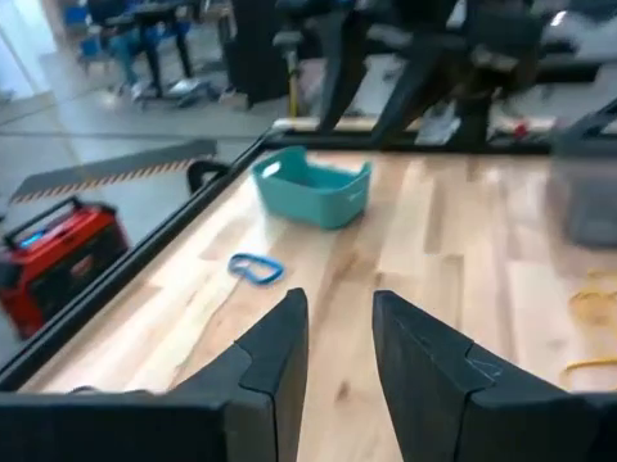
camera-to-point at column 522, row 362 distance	33.1cm
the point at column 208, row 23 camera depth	503.6cm
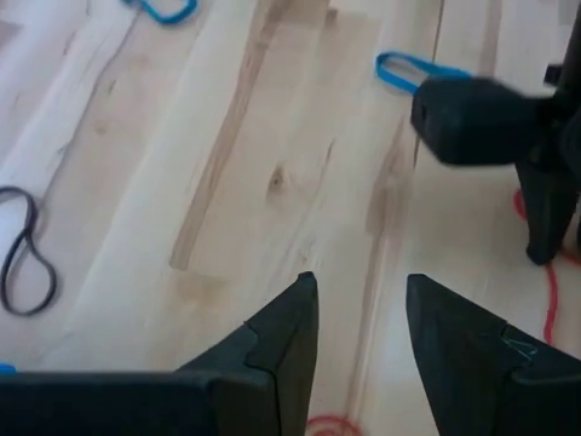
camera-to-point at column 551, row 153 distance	17.6cm
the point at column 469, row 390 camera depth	6.6cm
